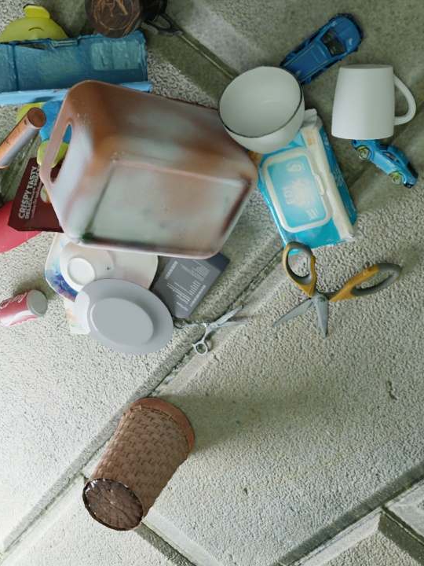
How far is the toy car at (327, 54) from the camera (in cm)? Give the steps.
Edge pixels: (293, 75), (358, 23)
Physical size ≈ 11.1 cm
Size in pixels = √((358 − 293)² + (75 − 23)²) = 83 px
Focal length ≈ 720 px
Depth = focal length × physical size / size in pixels = 720 × 11.1 / 83 = 96.3 cm
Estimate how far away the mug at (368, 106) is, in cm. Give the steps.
Edge pixels: (332, 104), (415, 104)
Physical size ≈ 11.0 cm
Size in pixels = 415 − 332 = 83 px
Depth = focal length × physical size / size in pixels = 720 × 11.0 / 83 = 95.4 cm
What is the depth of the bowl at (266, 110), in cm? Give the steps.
Edge pixels: (261, 66), (261, 154)
Physical size ≈ 11.9 cm
Size in pixels = 154 − 66 = 88 px
Depth = focal length × physical size / size in pixels = 720 × 11.9 / 88 = 97.4 cm
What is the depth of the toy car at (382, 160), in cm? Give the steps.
Edge pixels: (354, 140), (414, 184)
Physical size ≈ 10.3 cm
Size in pixels = √((414 − 354)² + (184 − 140)²) = 74 px
Depth = focal length × physical size / size in pixels = 720 × 10.3 / 74 = 100.2 cm
